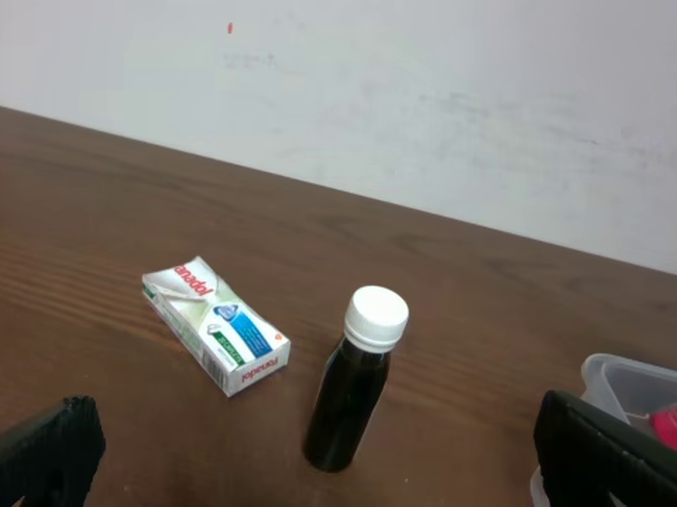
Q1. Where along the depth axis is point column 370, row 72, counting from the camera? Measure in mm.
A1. Roughly 538 mm.

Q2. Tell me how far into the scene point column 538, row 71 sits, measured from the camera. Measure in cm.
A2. Roughly 52.2 cm.

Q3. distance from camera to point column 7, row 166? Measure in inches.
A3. Roughly 18.7 in.

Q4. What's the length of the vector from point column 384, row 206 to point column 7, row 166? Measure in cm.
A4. Roughly 44.2 cm.

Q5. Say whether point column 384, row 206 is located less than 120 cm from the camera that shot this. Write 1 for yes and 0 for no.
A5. 1

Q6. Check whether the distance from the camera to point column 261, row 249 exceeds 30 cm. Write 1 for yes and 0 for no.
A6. 1

